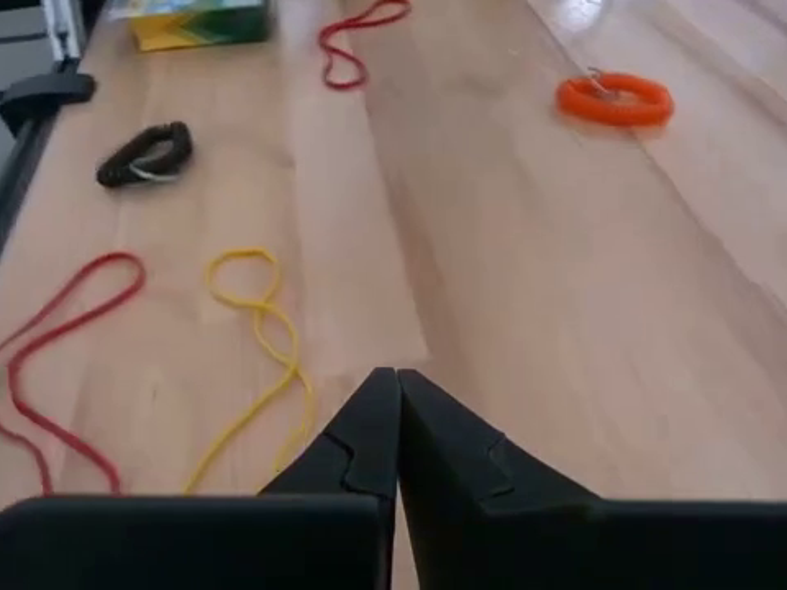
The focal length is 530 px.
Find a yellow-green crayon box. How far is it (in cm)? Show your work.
Position in the image: (172, 23)
Endpoints: (130, 25), (269, 25)
Span in pixels = 269 - 130 = 139 px
Actual span ≈ 9.9 cm
Distance from the camera = focal length × actual span / span in pixels = 530 × 9.9 / 139 = 37.7 cm
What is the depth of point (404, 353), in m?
0.209
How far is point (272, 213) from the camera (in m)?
0.267
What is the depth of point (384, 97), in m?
0.326
